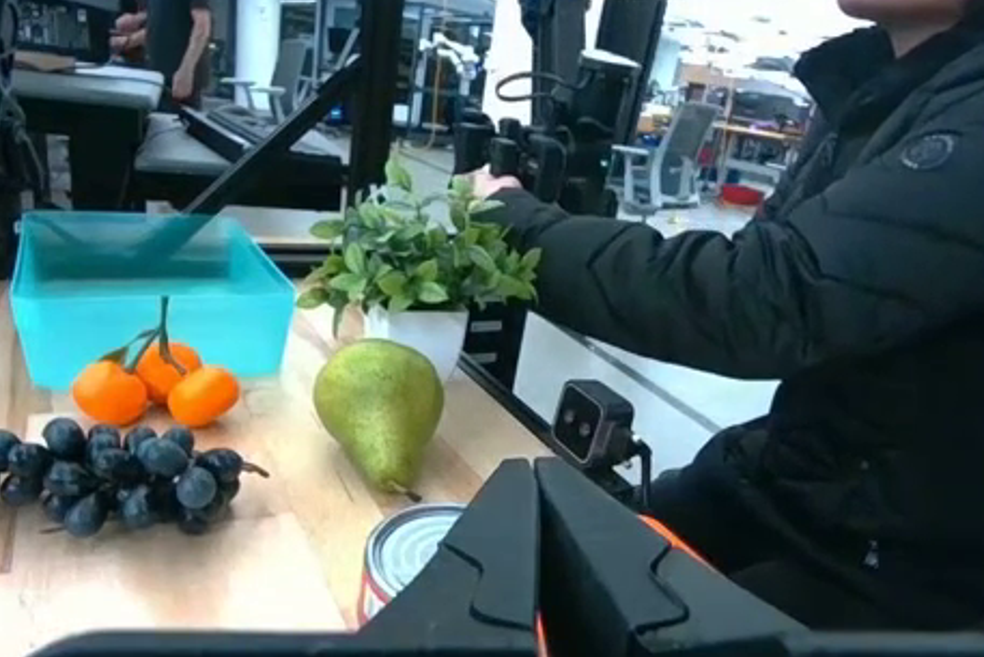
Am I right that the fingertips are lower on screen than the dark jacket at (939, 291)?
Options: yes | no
yes

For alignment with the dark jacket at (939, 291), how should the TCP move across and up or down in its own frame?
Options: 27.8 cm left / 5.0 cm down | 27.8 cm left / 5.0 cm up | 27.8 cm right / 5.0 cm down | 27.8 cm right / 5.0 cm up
27.8 cm right / 5.0 cm down

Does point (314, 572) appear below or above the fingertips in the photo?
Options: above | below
below

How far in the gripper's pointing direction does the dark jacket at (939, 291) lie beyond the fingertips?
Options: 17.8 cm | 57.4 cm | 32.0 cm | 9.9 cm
32.0 cm

